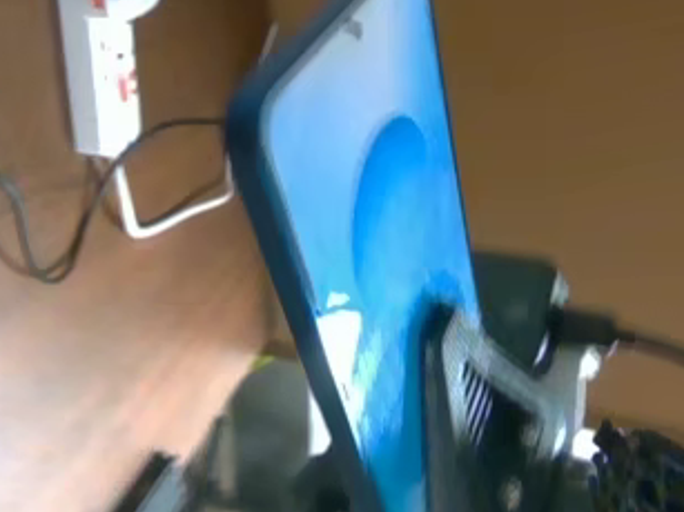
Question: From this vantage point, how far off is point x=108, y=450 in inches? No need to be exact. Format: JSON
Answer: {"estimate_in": 25}

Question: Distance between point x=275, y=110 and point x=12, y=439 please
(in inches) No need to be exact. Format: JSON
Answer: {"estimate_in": 18}

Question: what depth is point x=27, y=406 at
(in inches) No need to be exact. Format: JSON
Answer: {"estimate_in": 20}

